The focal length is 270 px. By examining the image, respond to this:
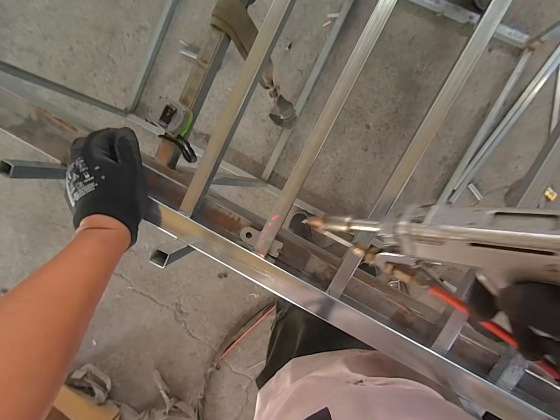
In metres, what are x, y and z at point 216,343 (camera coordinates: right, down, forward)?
(-0.324, 0.685, 1.410)

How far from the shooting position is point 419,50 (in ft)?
3.761

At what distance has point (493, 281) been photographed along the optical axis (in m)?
0.181

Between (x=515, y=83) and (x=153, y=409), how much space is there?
2.341 m

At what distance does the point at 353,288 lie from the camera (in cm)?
36.4

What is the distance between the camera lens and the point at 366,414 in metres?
0.250

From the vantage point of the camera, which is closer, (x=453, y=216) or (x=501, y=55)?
(x=453, y=216)

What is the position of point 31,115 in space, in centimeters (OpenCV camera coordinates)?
(-36.8, -14.0, 42.0)

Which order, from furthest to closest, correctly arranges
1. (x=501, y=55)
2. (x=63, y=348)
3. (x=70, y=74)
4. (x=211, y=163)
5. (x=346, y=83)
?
1. (x=70, y=74)
2. (x=501, y=55)
3. (x=211, y=163)
4. (x=346, y=83)
5. (x=63, y=348)

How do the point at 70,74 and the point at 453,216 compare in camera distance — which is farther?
the point at 70,74

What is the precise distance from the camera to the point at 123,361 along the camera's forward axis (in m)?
1.541

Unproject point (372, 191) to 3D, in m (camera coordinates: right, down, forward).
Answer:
(0.422, -0.083, 1.232)

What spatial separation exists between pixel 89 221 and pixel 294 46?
1206 mm

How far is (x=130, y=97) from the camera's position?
138.0 centimetres

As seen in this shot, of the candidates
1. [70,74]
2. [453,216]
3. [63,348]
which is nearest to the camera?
[453,216]

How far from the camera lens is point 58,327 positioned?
25.4cm

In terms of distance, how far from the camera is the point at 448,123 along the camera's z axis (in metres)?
1.162

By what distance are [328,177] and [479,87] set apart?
724 mm

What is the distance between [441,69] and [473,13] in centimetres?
25.2

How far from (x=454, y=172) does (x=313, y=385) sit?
45.55 inches

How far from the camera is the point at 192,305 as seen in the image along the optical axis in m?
1.416

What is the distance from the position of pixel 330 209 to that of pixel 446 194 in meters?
0.501
